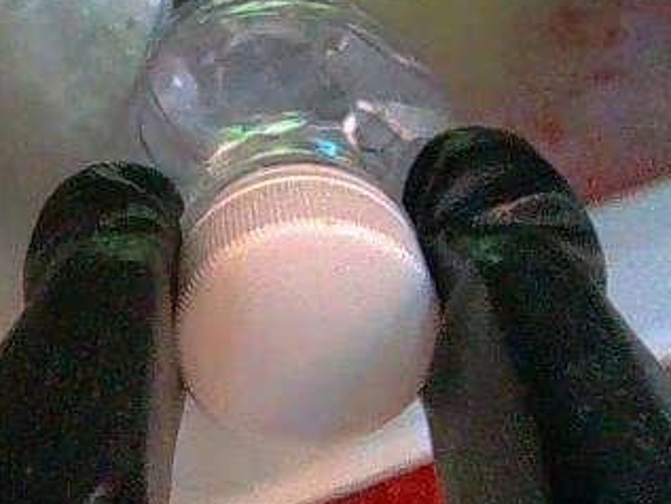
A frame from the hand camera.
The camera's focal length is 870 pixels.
I need the actual distance from pixel 157,267 to pixel 62,267, not the on-screen one. I need it in cm. Roughly is fine. Just the number.
1
Say the depth of pixel 324,295. I need it in cm. Roughly is fine. Just the number.
9
Give me the range from the camera to pixel 587,394. I need it in cm. Roughly is fine. Just the number.
7
What distance is pixel 115,445 from the camera at in cm? Roughly is fine. Just the number.
6
Is pixel 62,267 at less than 5 centimeters from the camera?
No
From where this photo was taken, how far away is pixel 157,267 in cm? Roughly is fine. Just the number.
8
Can you estimate how far pixel 115,445 is from pixel 587,394 in cm? Roughly is fine. Just the number.
3
What's the range from the camera to pixel 193,250 in cm? Roughly is fine. Just the number.
9
